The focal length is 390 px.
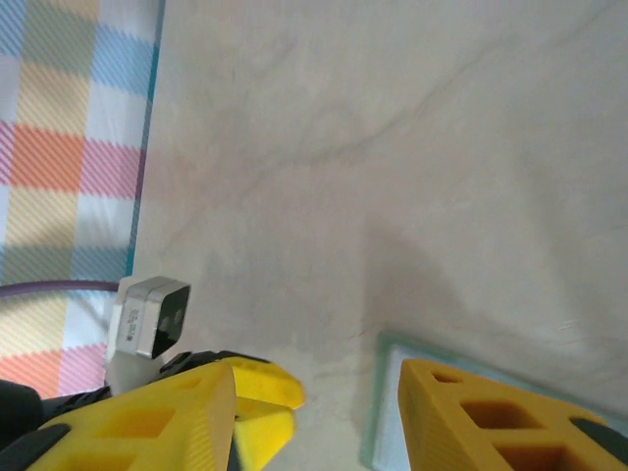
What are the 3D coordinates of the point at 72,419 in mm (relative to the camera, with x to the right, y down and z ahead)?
(-41, 32, 66)

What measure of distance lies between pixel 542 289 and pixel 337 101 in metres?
0.216

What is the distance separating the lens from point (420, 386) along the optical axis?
7.5cm

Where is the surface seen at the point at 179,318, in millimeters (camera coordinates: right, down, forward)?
(-89, 56, 262)

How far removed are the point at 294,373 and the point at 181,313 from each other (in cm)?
13.4

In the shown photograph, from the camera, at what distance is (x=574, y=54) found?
21.1 centimetres

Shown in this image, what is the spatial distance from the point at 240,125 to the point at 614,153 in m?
0.339

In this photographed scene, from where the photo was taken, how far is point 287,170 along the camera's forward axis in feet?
1.217

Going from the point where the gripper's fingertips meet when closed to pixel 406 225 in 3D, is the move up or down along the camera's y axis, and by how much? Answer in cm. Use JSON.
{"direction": "up", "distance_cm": 4.4}

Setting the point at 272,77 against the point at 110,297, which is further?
the point at 110,297

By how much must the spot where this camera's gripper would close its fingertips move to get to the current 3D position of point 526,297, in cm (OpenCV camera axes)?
(12.4, 0.0, 12.8)

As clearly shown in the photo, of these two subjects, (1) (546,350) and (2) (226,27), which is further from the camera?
(2) (226,27)

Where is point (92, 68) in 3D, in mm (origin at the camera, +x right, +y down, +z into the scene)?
(-340, -265, 599)

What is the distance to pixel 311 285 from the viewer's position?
341mm

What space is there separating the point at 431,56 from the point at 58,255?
61.8cm

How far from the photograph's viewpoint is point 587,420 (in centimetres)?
6.2

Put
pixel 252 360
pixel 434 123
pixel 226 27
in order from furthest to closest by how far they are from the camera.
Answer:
pixel 226 27
pixel 252 360
pixel 434 123

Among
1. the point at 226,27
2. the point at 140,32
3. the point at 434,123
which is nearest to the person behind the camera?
the point at 434,123

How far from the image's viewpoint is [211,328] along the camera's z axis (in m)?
0.448

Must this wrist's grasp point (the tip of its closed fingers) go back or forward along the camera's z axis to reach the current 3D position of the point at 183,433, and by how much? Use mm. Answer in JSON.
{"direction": "back", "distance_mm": 31}

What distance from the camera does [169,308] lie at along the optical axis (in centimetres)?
24.4

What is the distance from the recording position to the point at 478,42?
0.817 feet

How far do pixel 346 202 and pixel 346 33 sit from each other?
0.147 meters

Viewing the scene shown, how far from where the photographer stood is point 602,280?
19.7cm

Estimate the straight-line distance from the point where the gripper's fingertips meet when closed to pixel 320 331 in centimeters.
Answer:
24.2

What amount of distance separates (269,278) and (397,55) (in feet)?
0.742

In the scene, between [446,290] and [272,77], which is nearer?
[446,290]
